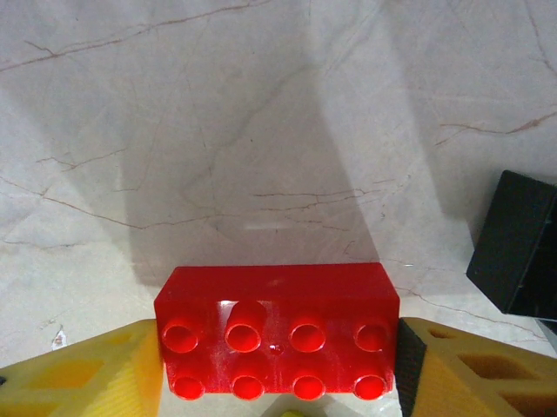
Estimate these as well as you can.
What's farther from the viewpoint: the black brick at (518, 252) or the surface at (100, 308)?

My answer is the surface at (100, 308).

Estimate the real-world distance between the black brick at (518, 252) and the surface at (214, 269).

I'd say 8 centimeters.

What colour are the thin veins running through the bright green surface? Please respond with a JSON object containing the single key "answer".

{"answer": "The surface is not bright green; it is pale grey, and its thin veins are reddish-brown."}

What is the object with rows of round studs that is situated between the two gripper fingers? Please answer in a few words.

A red toy building brick

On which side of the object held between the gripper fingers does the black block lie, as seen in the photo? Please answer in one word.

Right

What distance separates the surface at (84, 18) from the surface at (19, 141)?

4 centimeters or so.

